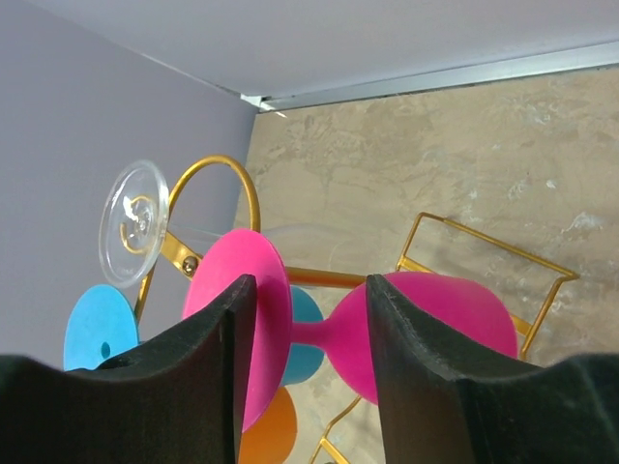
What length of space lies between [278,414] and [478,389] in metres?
0.311

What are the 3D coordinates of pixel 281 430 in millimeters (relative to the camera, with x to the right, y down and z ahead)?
(-22, 159, 331)

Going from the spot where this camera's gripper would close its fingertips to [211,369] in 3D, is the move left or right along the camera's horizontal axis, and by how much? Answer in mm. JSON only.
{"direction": "left", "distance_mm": 21}

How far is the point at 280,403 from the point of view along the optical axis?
1.096 feet

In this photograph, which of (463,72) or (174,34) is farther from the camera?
(174,34)

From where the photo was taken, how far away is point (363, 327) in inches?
6.80

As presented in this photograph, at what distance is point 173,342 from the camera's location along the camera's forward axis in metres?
0.087

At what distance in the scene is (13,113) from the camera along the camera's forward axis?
22.16 inches

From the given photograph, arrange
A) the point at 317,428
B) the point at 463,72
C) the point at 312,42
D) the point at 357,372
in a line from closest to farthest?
the point at 357,372
the point at 463,72
the point at 312,42
the point at 317,428

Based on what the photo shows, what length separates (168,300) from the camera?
0.732 metres

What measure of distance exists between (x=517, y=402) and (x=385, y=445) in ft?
0.259

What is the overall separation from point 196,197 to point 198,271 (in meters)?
0.599

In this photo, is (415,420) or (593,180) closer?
(415,420)

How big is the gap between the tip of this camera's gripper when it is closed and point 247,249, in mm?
26

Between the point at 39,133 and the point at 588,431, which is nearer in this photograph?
the point at 588,431

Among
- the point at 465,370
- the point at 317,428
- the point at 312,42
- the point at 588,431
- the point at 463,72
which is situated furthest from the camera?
the point at 317,428

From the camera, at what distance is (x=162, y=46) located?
24.52 inches

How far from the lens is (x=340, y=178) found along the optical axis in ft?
1.957

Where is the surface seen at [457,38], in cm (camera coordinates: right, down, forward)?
(15.7, -20.5, 44.2)

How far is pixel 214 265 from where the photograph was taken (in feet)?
0.541

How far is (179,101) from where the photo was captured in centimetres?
71.2

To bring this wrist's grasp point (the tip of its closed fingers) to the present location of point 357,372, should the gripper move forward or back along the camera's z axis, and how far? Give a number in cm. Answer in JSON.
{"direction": "forward", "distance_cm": 2.2}

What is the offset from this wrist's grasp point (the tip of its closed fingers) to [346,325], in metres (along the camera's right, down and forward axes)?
(0.015, 0.021, 0.025)

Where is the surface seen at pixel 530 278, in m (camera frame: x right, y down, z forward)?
(0.212, 0.045, 0.397)

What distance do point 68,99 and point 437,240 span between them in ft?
1.788

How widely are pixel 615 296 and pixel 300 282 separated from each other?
286 millimetres

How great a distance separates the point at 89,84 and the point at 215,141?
0.216 m
